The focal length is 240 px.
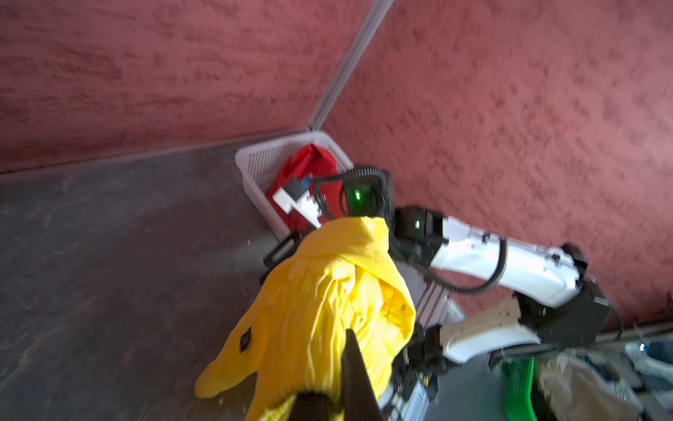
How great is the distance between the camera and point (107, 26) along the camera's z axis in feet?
1.160

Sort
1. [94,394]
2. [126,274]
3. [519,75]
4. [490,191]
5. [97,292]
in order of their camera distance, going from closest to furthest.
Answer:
[94,394] < [97,292] < [126,274] < [519,75] < [490,191]

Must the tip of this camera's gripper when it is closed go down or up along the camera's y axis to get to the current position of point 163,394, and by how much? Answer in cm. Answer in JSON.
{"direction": "down", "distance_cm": 22.1}

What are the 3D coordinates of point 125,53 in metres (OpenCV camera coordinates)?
(-0.347, -0.242, 0.392)

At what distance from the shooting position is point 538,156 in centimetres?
58.9

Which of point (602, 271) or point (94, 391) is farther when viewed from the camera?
point (602, 271)

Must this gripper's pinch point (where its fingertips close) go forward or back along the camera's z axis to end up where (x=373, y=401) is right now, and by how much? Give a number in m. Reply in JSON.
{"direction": "back", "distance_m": 0.031}

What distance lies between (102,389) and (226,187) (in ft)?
1.331

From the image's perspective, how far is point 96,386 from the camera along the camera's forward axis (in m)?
0.342

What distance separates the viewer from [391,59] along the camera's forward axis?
0.728 meters

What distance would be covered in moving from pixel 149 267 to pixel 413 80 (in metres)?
0.792

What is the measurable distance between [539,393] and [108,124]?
1.274 m

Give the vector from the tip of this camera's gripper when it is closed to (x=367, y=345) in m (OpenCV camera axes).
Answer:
(0.015, 0.003, 0.006)

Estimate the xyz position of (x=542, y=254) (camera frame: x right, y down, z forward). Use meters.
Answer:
(0.296, 0.061, 0.335)

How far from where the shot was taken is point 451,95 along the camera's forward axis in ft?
2.168

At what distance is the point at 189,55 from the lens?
1.507 feet

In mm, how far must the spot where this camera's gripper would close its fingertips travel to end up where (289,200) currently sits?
274

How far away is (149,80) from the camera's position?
0.449m

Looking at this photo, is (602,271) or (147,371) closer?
(147,371)

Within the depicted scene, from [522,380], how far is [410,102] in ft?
2.847

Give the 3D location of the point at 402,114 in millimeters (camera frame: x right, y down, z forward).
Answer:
(221, -283, 760)

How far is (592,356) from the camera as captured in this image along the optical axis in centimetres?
68.4

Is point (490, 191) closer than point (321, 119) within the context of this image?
Yes

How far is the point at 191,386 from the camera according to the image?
0.392m

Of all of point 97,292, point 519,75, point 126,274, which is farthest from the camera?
point 519,75

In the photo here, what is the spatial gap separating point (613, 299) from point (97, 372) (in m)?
1.072

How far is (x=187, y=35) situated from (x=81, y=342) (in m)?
0.500
